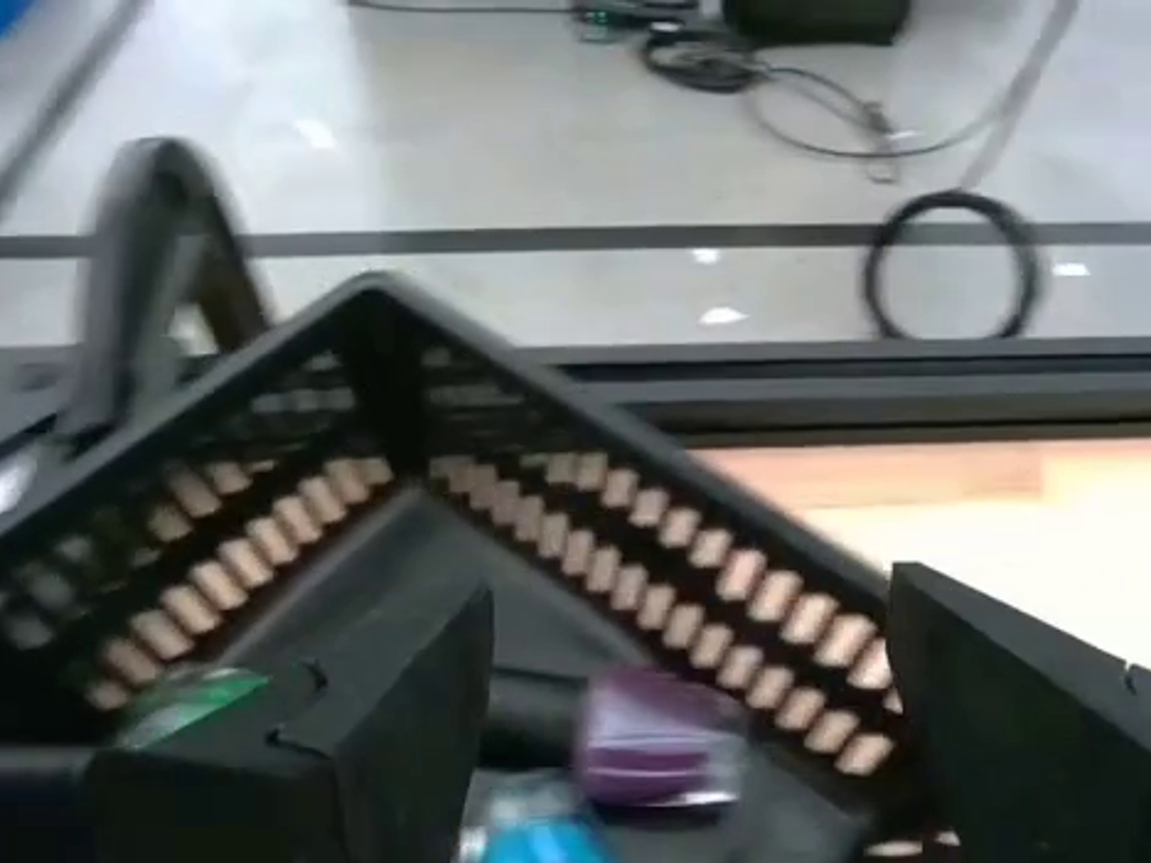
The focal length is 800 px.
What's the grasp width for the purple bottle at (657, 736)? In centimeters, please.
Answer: around 3.1cm
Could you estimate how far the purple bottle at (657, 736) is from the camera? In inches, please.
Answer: around 5.6in
